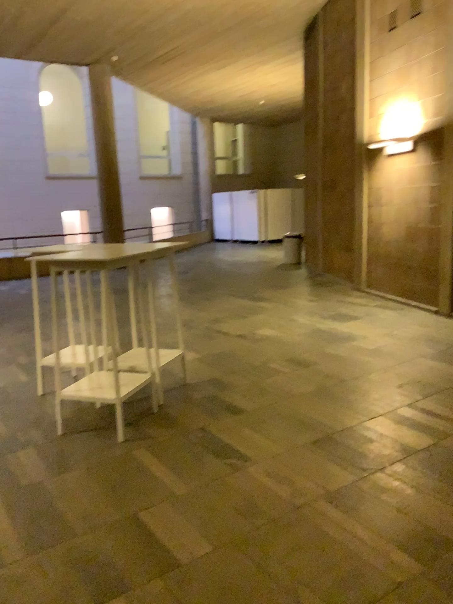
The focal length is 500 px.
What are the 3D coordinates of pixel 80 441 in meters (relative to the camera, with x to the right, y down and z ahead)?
(-0.93, 0.93, 3.20)

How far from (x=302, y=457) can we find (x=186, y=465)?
2.19ft

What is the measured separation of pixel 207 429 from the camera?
130 inches

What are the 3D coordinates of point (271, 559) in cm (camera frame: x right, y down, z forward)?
(19, 109, 207)

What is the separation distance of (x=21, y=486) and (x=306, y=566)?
1.59 meters

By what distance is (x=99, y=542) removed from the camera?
2.21 m

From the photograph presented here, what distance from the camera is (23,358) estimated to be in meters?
4.90

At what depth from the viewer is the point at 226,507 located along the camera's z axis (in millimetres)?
2439

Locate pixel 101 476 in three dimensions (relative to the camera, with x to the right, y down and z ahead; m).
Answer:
(-0.69, 1.00, 2.76)

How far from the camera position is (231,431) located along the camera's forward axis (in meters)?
3.25

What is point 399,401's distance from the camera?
11.9ft

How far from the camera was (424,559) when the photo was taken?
204cm

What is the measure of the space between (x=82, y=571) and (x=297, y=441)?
1487 millimetres

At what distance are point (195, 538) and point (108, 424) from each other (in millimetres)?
1411

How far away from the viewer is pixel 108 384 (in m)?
3.43

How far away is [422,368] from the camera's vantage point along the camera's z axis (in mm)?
4301

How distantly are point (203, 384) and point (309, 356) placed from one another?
116cm
